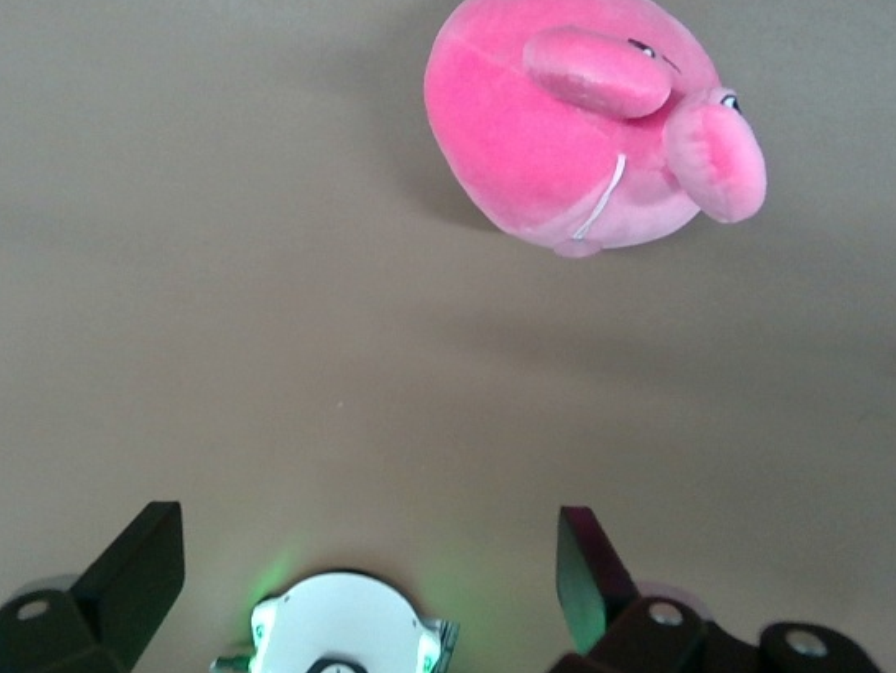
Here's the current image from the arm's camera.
Is the pink toy higher or lower than the gripper's aim point in the wrist camera, and by what distance?
Answer: To line the gripper up with the pink toy in its own frame, it must move 13.6 centimeters up.
What is the depth gap between the gripper fingertips and the pink toy, along the approach direction only?
Answer: The fingertips would draw level with the pink toy after a forward move of 15.2 centimeters.
Looking down from my wrist, is the pink toy off to my left? Answer yes or no.
Answer: no
